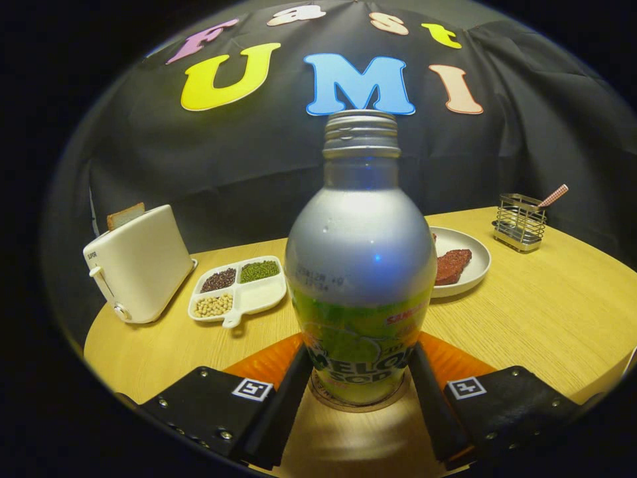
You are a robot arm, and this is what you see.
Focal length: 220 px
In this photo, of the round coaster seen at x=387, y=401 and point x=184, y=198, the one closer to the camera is the round coaster seen at x=387, y=401.
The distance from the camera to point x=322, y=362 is 0.097 metres.
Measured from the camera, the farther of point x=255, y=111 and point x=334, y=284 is point x=255, y=111.
